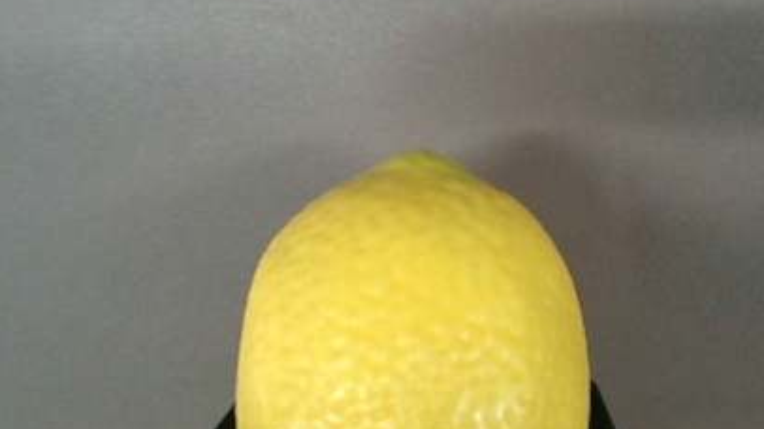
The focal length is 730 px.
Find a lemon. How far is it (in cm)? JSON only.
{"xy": [413, 394], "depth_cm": 10.3}
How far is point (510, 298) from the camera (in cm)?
11.2
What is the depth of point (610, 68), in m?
0.190
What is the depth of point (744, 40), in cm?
18.7
